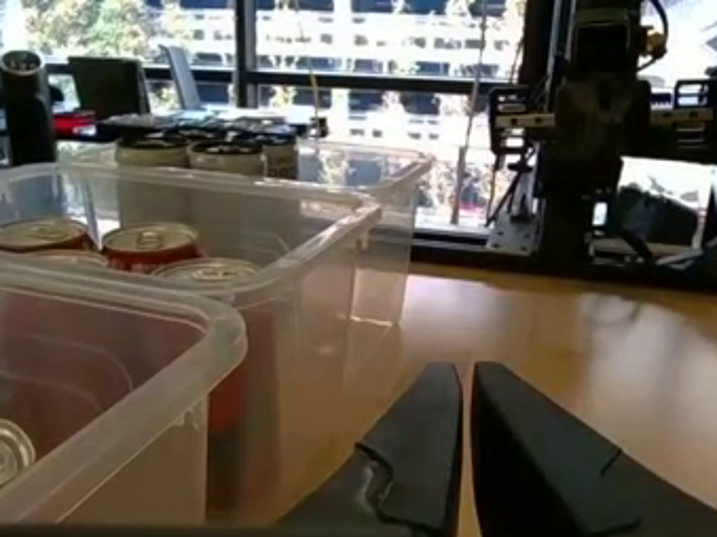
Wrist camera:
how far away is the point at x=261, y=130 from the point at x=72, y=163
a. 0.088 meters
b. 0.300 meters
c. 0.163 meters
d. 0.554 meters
c. 0.163 meters
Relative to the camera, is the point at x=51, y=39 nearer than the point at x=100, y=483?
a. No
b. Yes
a. No
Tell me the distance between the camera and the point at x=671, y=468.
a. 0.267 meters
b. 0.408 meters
b. 0.408 meters
